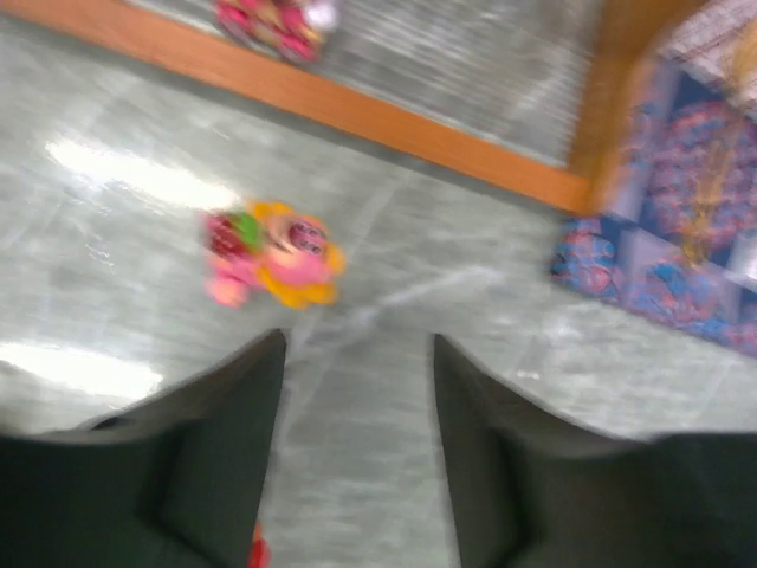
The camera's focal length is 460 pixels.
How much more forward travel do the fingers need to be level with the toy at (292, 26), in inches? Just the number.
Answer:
5.1
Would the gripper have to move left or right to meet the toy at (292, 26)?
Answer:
left
